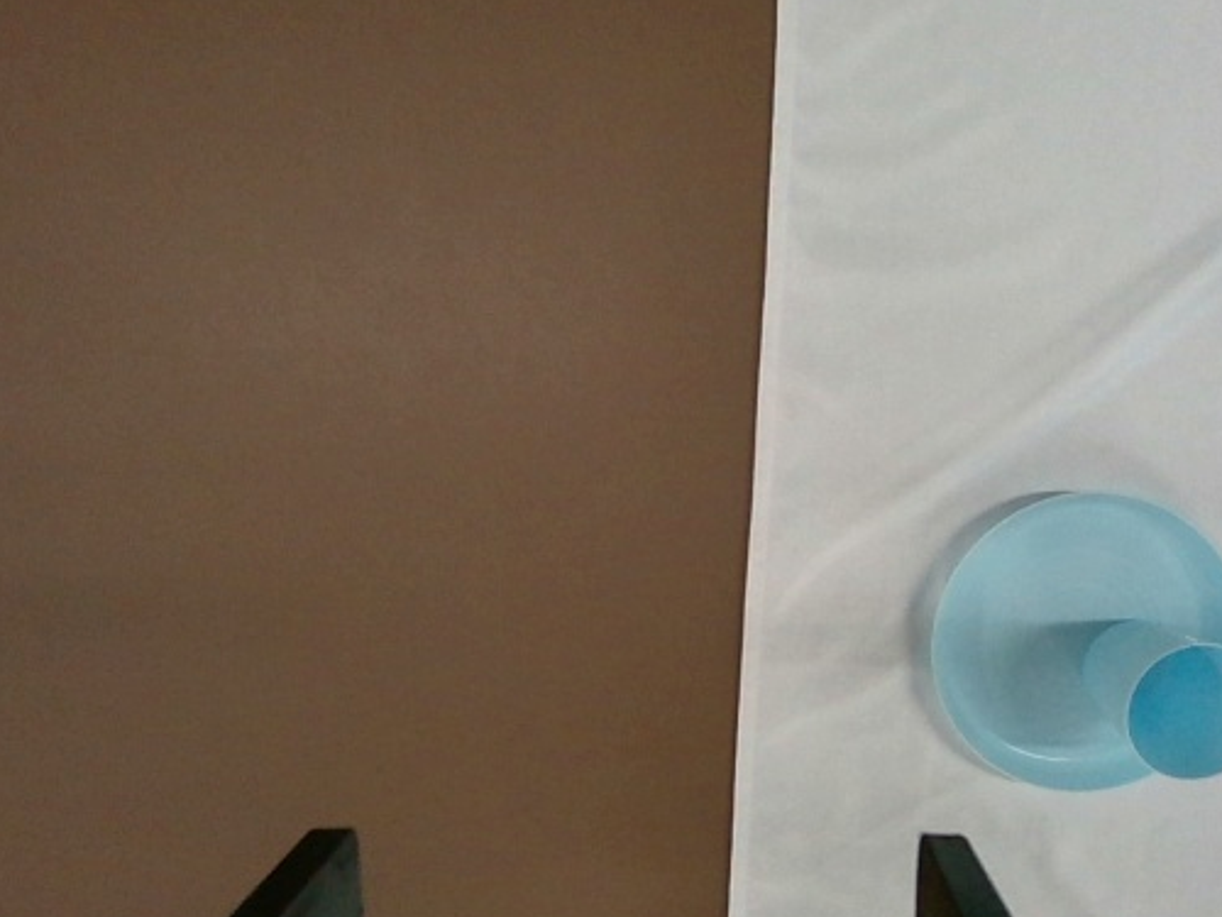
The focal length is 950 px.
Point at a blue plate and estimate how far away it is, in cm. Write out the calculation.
Position in the image: (1047, 629)
Edges: (985, 760), (1167, 511)
Size in pixels = sqrt((1167 - 985)^2 + (760 - 511)^2) = 308 px
Actual size ≈ 18.5 cm
Distance = focal length * actual size / size in pixels = 950 * 18.5 / 308 = 57.1 cm
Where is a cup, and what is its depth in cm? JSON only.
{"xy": [1189, 705], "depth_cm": 52.2}
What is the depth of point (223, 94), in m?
0.545
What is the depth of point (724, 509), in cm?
57.2
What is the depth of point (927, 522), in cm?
57.0
